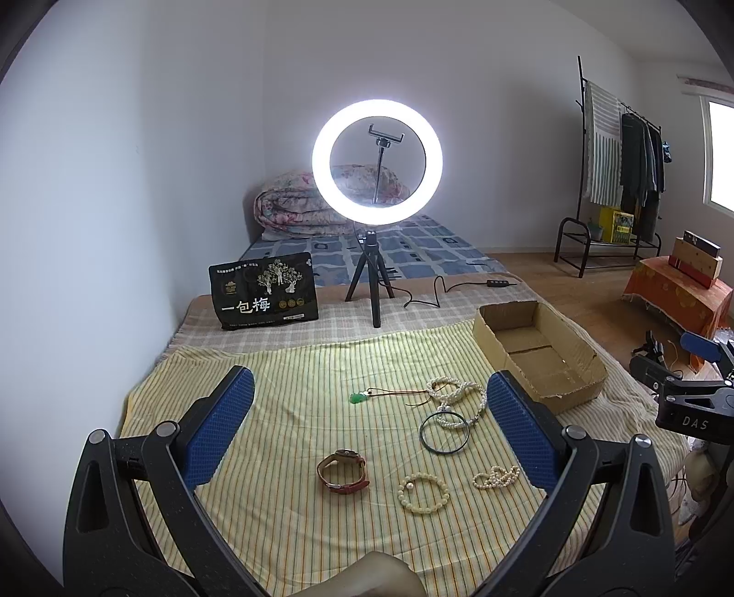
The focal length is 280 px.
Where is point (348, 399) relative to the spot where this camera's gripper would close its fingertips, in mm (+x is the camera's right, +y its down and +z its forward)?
(-30, 134, 285)

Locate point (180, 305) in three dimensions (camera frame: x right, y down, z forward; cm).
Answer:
(-47.7, 3.8, 60.4)

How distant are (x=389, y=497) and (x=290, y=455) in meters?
0.139

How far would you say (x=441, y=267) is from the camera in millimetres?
939

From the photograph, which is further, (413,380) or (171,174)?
(171,174)

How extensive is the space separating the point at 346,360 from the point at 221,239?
70.8 cm

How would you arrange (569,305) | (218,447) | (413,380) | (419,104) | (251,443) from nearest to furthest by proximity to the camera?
(218,447) → (251,443) → (413,380) → (569,305) → (419,104)

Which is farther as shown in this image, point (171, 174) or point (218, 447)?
point (171, 174)

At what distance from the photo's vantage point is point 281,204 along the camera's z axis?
3.974ft

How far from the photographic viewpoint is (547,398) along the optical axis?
12.05 inches

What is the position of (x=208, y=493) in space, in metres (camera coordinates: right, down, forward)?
(-0.200, 0.256, 0.244)

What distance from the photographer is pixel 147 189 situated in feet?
1.456

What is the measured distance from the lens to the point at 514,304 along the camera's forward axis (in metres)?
0.538

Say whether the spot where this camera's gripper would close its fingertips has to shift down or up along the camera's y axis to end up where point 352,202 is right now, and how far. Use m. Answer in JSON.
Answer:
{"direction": "up", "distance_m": 0.210}

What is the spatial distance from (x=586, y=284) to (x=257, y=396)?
1.988 metres

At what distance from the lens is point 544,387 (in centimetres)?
38.7

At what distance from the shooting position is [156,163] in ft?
1.513

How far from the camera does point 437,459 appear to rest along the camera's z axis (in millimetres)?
309

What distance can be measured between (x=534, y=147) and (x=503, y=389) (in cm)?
228.7

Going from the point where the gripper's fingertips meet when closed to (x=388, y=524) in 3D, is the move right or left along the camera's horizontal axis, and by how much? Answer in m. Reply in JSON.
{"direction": "right", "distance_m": 0.023}

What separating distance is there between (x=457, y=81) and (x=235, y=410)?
2083mm

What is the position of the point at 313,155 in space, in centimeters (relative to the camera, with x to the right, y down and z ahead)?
(-10.3, -25.4, 48.5)

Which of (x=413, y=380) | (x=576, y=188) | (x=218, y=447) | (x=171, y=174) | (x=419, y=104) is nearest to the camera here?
(x=218, y=447)

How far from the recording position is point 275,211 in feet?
3.987

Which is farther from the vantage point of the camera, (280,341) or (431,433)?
(280,341)

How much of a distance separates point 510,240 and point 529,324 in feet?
5.597

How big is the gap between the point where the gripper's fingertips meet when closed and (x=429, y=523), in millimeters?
254
